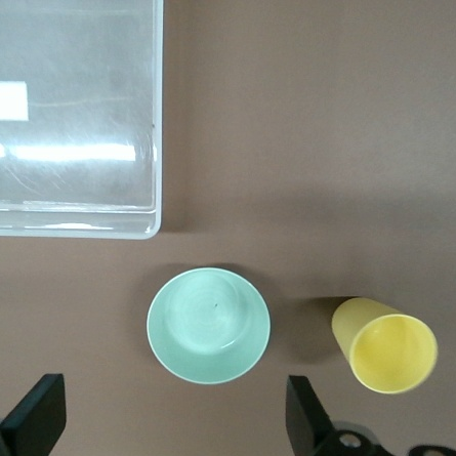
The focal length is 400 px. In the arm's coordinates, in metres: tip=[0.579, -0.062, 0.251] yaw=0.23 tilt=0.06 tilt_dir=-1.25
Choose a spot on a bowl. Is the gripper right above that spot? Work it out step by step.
Bowl: pixel (209, 327)
Going straight down, the gripper lands at: (189, 273)
Gap right in the image ≈ 0.021 m
Gap up in the image ≈ -0.061 m
Image right, in the arm's axes = (cos(yaw), sin(yaw)) = (cos(0.23), sin(0.23)) = (0.974, 0.228)
Image up, in the arm's axes = (-sin(yaw), cos(yaw)) = (-0.228, 0.974)
Move = gap right * image right + gap up * image up = 0.021 * (0.974, 0.228) + (-0.061) * (-0.228, 0.974) = (0.034, -0.055) m
New position = tip + move = (0.579, -0.062) + (0.034, -0.055) = (0.613, -0.117) m
Length of the move = sqrt(0.034^2 + (-0.055)^2) = 0.065 m
Lined up (within 0.02 m)? 0.065 >= 0.02, so no
